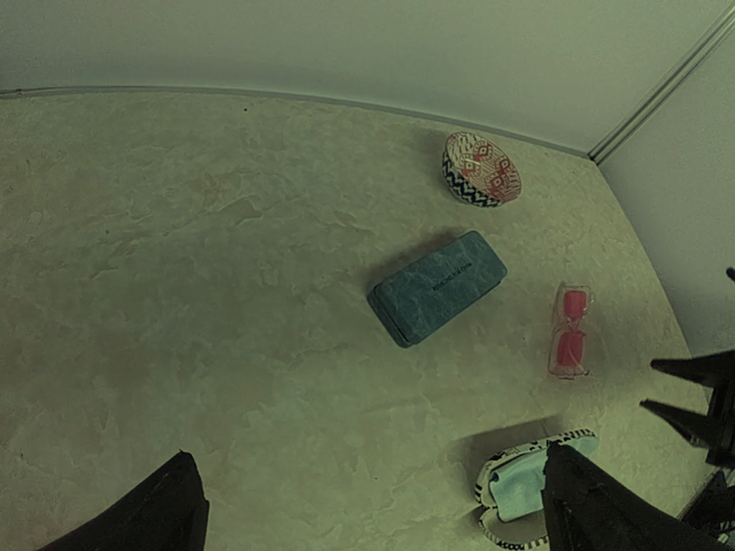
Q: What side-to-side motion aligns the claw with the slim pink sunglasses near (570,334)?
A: Right: 0.252 metres
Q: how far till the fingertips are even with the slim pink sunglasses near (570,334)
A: 0.319 metres
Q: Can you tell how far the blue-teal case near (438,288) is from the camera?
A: 0.391 metres
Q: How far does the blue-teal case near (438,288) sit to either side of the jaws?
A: Right: 0.068 metres
